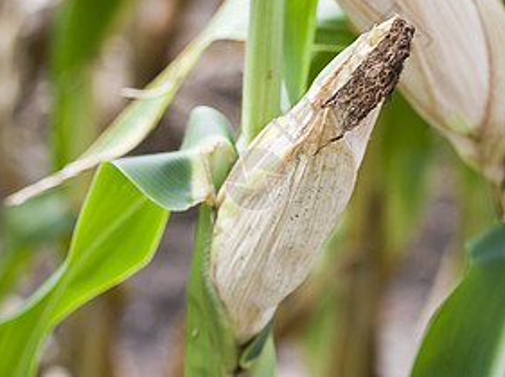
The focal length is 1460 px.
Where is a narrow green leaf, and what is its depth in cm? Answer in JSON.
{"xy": [151, 97], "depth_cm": 96.1}
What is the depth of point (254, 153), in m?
0.796
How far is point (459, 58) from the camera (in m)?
0.907
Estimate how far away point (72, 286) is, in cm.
90.1
